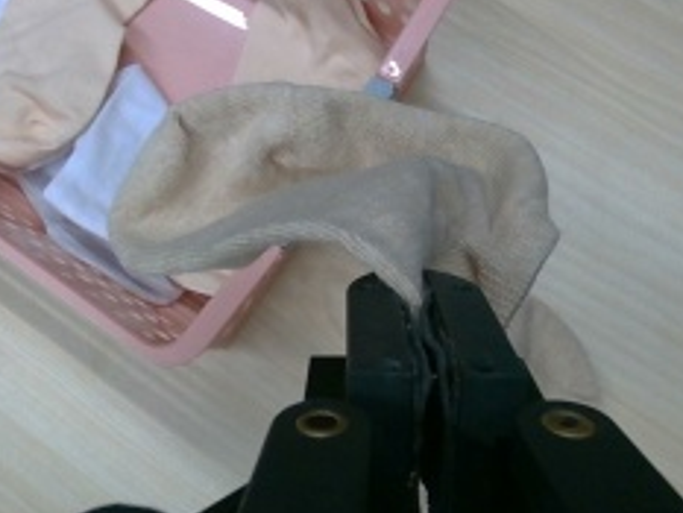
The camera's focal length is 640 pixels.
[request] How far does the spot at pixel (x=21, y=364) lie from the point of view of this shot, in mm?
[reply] I'd estimate 335 mm.
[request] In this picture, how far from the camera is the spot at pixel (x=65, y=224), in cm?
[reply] Approximately 31.9 cm.
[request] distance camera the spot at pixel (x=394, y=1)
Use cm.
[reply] 32.1 cm, roughly.
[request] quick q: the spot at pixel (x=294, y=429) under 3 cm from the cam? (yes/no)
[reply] no
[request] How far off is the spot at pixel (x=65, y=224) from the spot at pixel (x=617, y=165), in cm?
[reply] Estimated: 28.1 cm.
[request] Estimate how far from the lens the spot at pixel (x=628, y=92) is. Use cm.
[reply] I'd estimate 33.5 cm.
